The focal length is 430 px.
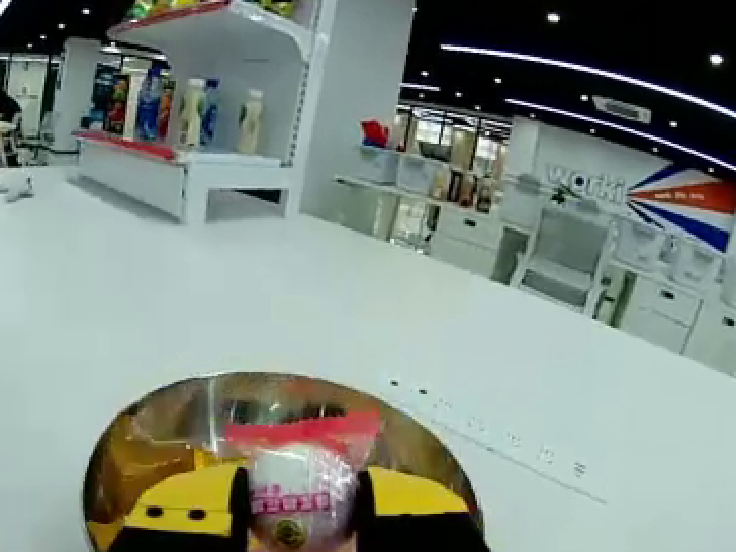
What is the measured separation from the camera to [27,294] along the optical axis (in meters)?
0.432

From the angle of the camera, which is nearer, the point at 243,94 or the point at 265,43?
the point at 265,43

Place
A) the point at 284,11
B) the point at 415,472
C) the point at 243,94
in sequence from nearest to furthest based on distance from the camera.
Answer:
the point at 415,472 < the point at 284,11 < the point at 243,94

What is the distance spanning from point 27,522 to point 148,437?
121mm

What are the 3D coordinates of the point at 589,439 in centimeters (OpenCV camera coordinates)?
(26.4, 18.8, 42.4)

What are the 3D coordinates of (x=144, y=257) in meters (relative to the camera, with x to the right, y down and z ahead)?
(-0.379, -0.030, 0.658)

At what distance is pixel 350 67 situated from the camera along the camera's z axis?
9.134 ft

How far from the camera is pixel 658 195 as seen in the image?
675.6cm

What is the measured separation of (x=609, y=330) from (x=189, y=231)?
0.943m

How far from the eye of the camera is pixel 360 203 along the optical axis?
306.2 cm

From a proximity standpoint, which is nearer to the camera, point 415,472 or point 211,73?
point 415,472

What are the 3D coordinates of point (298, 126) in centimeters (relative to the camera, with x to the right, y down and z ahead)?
(-17.9, -40.2, 108.5)

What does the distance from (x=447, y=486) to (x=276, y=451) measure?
0.142 meters

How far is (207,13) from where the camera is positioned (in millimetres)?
807

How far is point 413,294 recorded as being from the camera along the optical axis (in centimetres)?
77.7

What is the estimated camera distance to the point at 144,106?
3.226 ft

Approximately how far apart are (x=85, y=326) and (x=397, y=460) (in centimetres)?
38.7

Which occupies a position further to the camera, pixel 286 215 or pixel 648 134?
pixel 648 134

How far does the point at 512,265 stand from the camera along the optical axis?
92.13 inches

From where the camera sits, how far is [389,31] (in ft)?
10.101

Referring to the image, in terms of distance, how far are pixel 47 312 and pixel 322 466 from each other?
48.2cm

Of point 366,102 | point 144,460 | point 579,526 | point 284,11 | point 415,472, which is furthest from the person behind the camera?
point 366,102

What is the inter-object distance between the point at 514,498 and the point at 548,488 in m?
0.045
